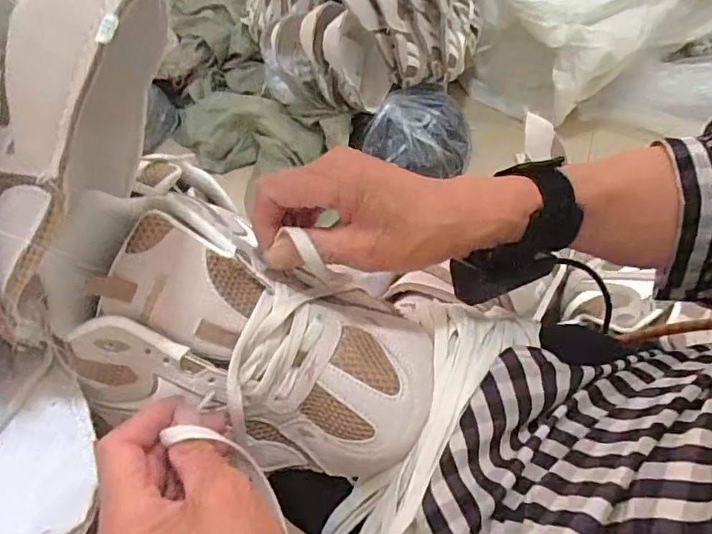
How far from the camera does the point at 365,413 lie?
0.975ft

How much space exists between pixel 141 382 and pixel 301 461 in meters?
0.108

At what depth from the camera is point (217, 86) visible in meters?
1.313

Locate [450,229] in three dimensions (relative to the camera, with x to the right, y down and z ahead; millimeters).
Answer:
(51, -20, 286)

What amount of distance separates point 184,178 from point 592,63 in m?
0.886

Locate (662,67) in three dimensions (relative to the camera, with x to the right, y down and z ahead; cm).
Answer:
(65.0, -42.3, 113.2)

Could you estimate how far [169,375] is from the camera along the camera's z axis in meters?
0.280

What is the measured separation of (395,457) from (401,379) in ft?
0.147

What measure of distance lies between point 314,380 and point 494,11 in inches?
40.91

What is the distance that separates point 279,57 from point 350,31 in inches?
6.14

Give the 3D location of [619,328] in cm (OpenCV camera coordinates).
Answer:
(27.7, 6.5, 56.1)

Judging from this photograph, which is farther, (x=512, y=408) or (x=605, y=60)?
(x=605, y=60)

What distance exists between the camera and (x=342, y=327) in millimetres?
307

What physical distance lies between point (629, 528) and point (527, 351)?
10.8 centimetres

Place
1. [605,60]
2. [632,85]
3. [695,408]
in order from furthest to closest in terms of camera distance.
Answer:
1. [632,85]
2. [605,60]
3. [695,408]

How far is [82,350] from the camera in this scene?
0.905 ft

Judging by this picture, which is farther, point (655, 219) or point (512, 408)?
point (655, 219)

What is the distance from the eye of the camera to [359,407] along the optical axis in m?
0.298

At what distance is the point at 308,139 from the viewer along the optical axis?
1069mm

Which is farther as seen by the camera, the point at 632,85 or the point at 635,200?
the point at 632,85

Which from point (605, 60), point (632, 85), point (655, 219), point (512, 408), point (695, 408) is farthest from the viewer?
point (632, 85)

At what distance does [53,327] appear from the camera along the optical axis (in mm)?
303

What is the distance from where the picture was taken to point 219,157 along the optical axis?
45.41 inches
